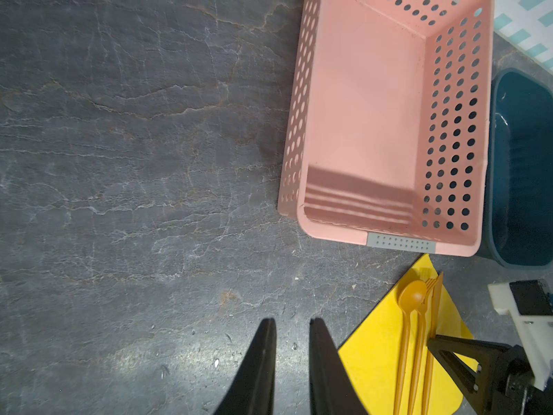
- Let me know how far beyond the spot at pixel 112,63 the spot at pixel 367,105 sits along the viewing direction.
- about 2.9 in
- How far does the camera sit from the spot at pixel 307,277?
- about 10.3 in
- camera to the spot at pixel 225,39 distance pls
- about 9.4 in
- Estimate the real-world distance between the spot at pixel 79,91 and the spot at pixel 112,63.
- about 1.4 in
